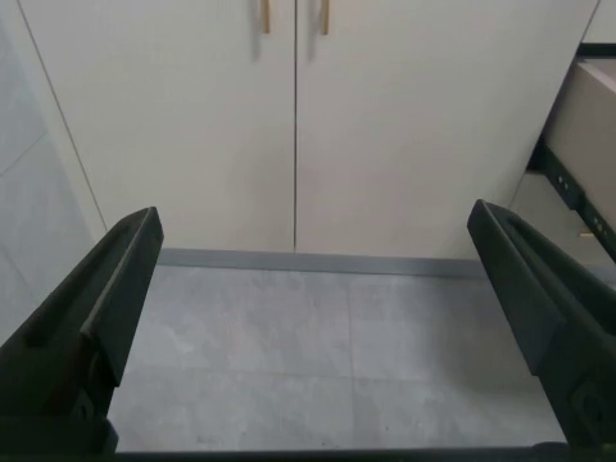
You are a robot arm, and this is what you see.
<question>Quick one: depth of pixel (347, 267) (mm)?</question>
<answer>1032</answer>
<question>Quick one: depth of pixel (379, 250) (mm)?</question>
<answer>920</answer>
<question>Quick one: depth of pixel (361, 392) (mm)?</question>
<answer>809</answer>
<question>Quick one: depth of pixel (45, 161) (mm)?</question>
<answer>705</answer>
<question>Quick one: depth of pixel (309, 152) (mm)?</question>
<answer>744</answer>
